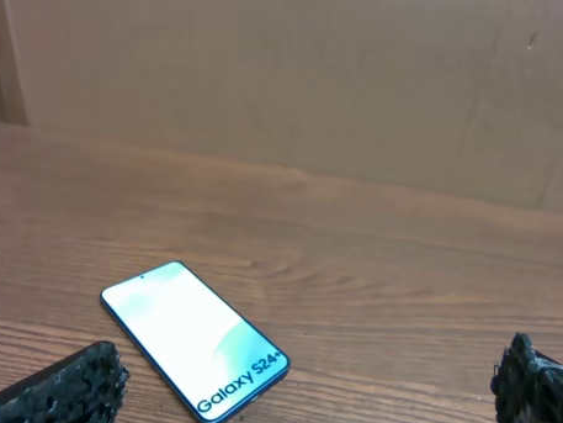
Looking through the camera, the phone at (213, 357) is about 11.3 inches away.
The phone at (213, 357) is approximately 2.9 inches in width.
